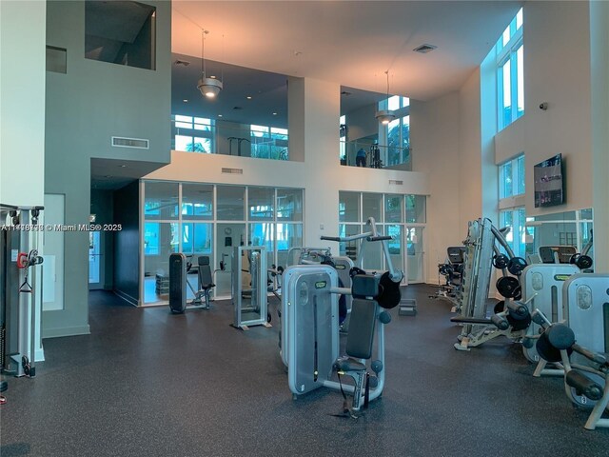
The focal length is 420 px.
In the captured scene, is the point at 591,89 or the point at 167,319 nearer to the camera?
the point at 591,89

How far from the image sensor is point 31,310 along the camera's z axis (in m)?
4.55

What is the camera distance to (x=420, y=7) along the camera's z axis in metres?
7.46

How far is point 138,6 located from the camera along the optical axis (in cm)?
719

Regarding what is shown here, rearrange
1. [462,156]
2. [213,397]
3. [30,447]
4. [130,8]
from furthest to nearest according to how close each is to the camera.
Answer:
1. [462,156]
2. [130,8]
3. [213,397]
4. [30,447]

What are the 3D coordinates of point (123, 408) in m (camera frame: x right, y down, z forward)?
(-1.51, 1.50, 3.53)

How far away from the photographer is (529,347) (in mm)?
4621

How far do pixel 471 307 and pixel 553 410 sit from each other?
2.49m

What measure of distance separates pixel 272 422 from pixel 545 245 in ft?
19.4

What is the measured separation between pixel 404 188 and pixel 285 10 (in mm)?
6450

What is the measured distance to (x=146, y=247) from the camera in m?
9.05

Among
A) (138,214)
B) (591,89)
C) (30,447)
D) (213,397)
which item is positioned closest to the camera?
(30,447)

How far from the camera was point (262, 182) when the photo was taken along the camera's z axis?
10.2m

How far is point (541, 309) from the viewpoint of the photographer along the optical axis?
4.78 m

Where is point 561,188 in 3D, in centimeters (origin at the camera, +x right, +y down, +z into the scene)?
(390, -60, 642)

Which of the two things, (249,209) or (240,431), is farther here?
(249,209)

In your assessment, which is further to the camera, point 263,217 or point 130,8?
point 263,217

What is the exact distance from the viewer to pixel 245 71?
11.1 metres

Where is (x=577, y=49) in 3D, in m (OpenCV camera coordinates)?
(3.90, -2.56, 6.06)

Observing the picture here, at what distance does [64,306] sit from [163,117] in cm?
329

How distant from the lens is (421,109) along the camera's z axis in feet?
42.0

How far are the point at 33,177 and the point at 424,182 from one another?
33.7 ft

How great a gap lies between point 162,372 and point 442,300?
7.03 m
